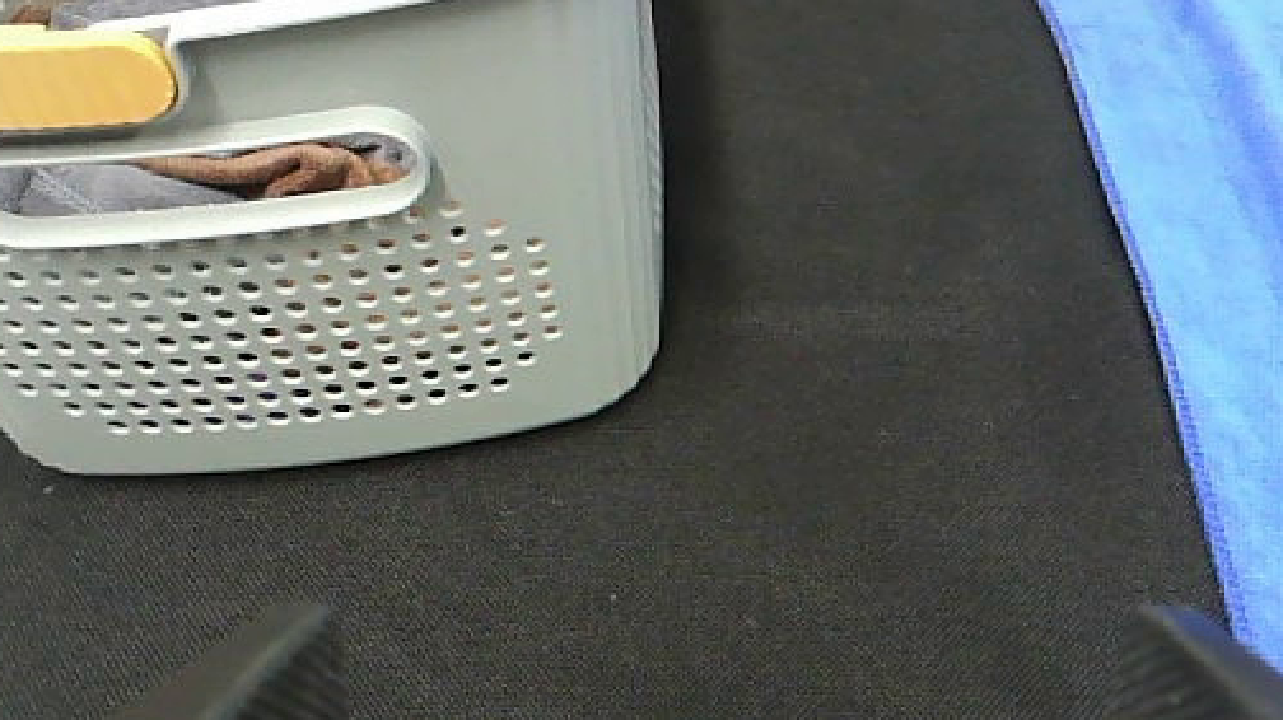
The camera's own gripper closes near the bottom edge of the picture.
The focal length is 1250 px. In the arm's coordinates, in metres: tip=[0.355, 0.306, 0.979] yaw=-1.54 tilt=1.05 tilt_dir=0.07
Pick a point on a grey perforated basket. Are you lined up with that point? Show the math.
Grey perforated basket: at (304, 324)
Spot straight below the gripper: below the image
Offset right in the image: about -0.135 m
Offset up in the image: about 0.199 m
Image right, in the arm's axes = (cos(yaw), sin(yaw)) = (cos(-1.54), sin(-1.54)) = (0.031, -1.000)
Image up, in the arm's axes = (-sin(yaw), cos(yaw)) = (1.000, 0.031)
Move = offset right * image right + offset up * image up = -0.135 * (0.031, -1.000) + 0.199 * (1.000, 0.031) = (0.195, 0.141) m
Target = tip + move = (0.355, 0.306) + (0.195, 0.141) = (0.550, 0.447) m
Length of the move = sqrt(0.195^2 + 0.141^2) = 0.241 m
Lined up (within 0.02 m)? 0.241 >= 0.02, so no
